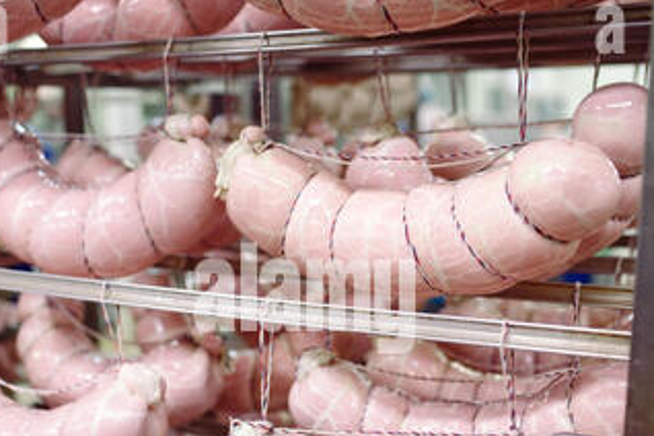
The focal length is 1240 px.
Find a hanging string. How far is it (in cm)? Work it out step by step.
Position in the image: (523, 75)
Endpoints: (521, 13), (523, 140)
Span in pixels = √((523 - 521)² + (140 - 13)²) = 127 px
Physical span ≈ 12.3 cm
Distance from the camera = focal length × physical span / span in pixels = 1240 × 12.3 / 127 = 120.1 cm
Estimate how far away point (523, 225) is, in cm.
111.6
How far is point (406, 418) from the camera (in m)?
1.336
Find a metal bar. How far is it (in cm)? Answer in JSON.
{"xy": [274, 311], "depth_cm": 127.6}
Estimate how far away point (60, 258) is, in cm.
142.9
